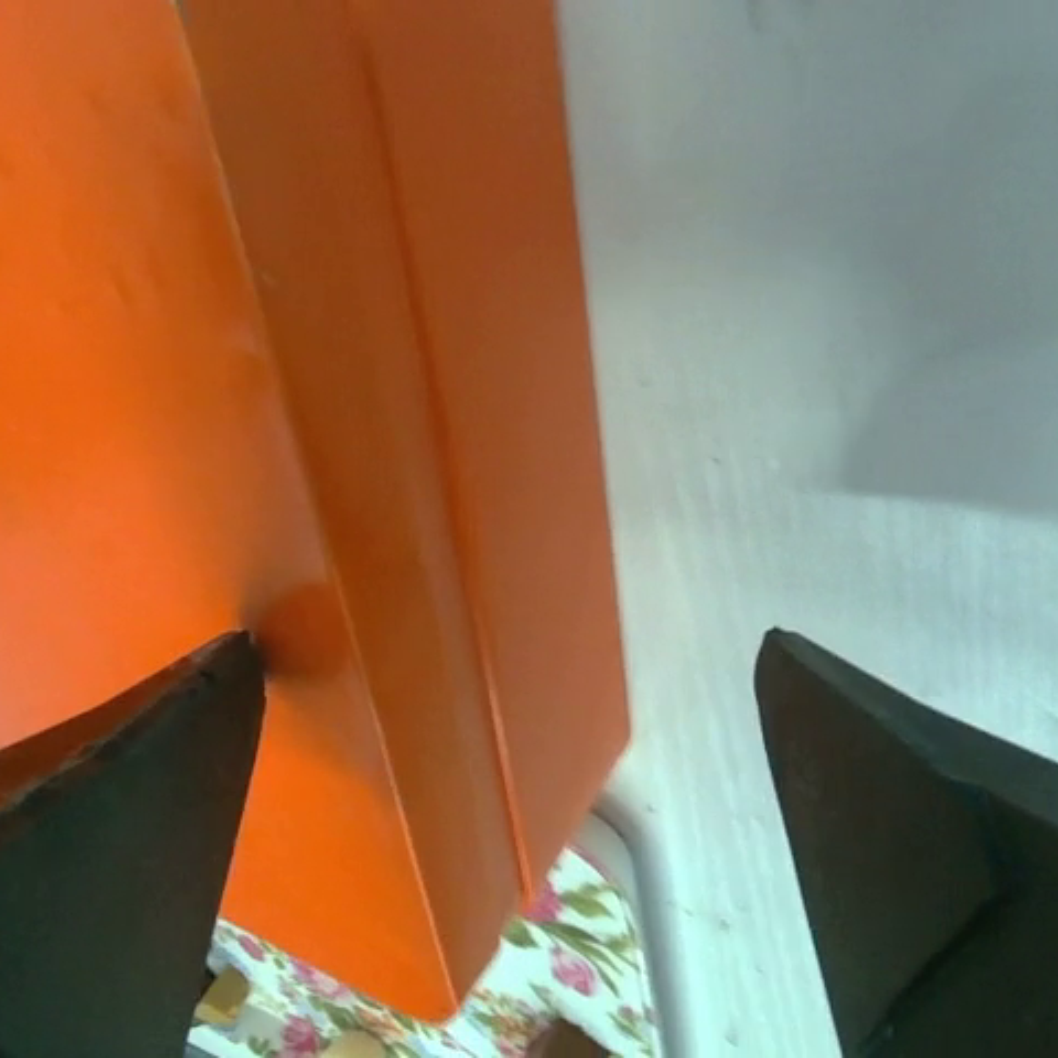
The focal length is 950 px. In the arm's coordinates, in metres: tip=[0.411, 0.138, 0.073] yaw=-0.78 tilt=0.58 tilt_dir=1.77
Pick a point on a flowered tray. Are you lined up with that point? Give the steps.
Flowered tray: at (567, 970)
Spot straight below the gripper: (644, 499)
Error right in the image ≈ -0.013 m
Error up in the image ≈ -0.172 m
Image right, in the arm's axes = (cos(yaw), sin(yaw)) = (cos(-0.78), sin(-0.78)) = (0.711, -0.703)
Image up, in the arm's axes = (-sin(yaw), cos(yaw)) = (0.703, 0.711)
Move = error right · image right + error up · image up = -0.013 · (0.711, -0.703) + (-0.172) · (0.703, 0.711) = (-0.130, -0.113) m
Goal = tip + move = (0.411, 0.138) + (-0.130, -0.113) = (0.281, 0.025) m
Distance to move = √((-0.130)² + (-0.113)²) = 0.172 m
Lined up (within 0.02 m)? 0.172 ≥ 0.02, so no
